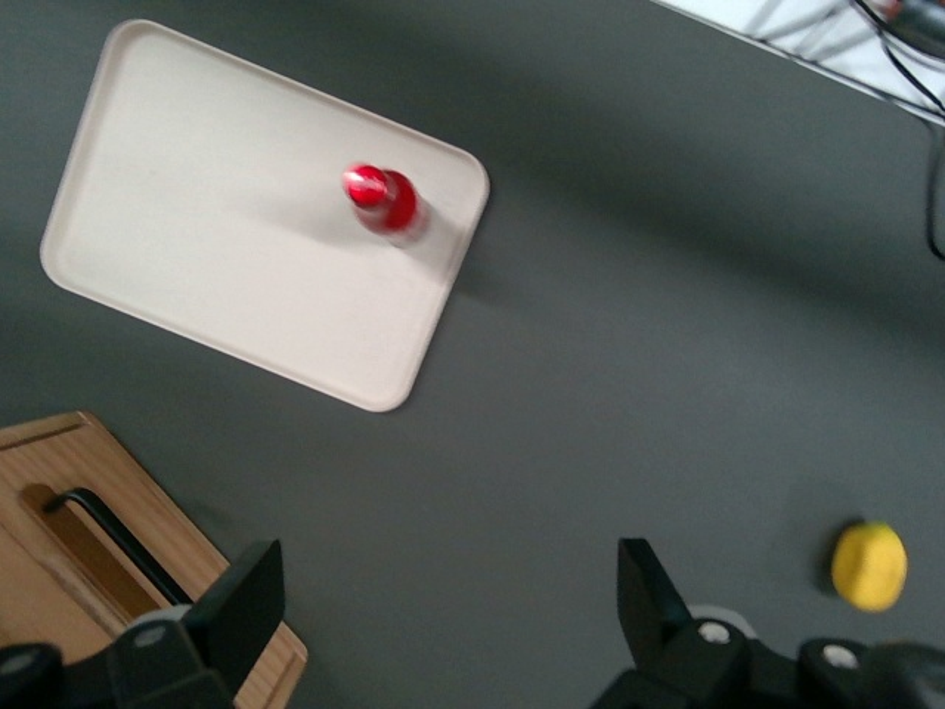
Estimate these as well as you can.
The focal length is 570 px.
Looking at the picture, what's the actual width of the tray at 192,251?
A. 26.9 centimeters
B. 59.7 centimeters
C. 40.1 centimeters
A
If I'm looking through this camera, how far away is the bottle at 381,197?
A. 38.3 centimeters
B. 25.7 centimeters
A
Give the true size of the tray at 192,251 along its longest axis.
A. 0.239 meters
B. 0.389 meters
B
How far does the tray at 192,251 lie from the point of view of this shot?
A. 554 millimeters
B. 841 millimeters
A
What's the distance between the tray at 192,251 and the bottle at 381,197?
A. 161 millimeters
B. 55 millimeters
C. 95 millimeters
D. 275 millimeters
D
